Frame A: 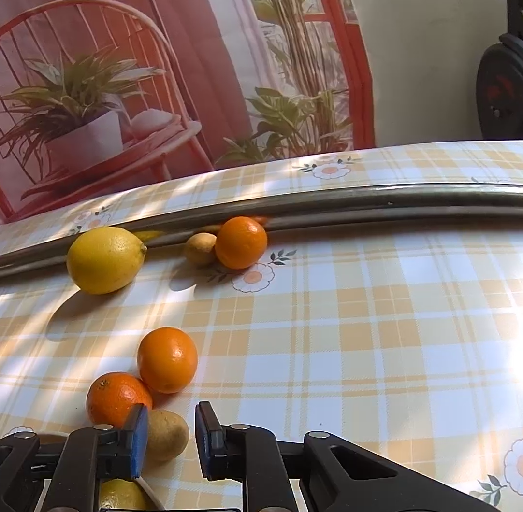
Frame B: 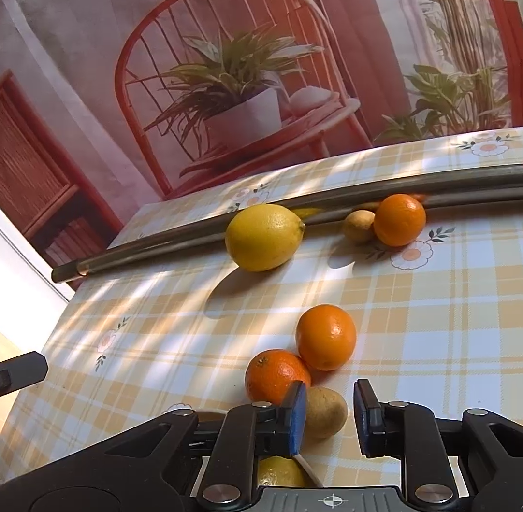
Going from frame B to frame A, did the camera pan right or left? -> Right.
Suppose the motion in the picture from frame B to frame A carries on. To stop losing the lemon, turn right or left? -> Left.
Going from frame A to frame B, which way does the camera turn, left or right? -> Left.
